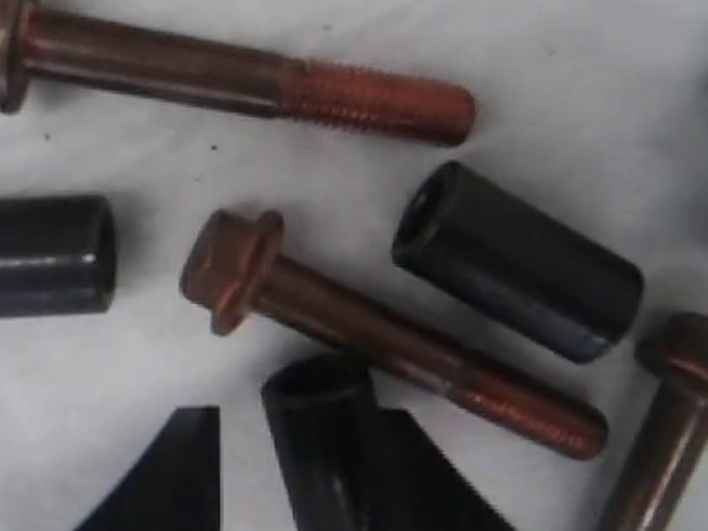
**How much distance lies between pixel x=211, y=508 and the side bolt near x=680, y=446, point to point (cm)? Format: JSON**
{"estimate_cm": 7.5}

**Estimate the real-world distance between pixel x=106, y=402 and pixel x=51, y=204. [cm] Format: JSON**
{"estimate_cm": 3.9}

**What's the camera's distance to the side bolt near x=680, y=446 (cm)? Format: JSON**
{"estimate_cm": 13.6}

